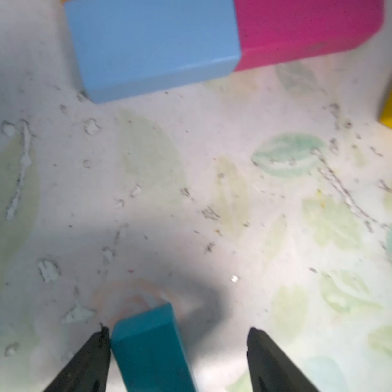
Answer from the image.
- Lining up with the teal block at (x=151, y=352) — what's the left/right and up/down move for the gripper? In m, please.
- left: 0.012 m; down: 0.001 m
